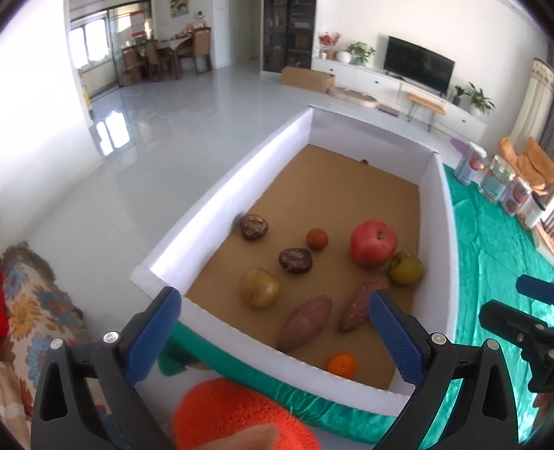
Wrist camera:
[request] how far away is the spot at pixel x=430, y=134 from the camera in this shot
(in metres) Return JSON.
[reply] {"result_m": 1.917}
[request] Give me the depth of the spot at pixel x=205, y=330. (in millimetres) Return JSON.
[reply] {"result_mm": 159}
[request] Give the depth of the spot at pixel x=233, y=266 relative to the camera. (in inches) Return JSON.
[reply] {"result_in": 12.1}
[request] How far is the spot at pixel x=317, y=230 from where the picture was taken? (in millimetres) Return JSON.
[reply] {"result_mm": 324}
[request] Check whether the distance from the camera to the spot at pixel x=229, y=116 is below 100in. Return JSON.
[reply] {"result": true}
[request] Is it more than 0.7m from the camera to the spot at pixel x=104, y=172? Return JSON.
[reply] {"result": true}
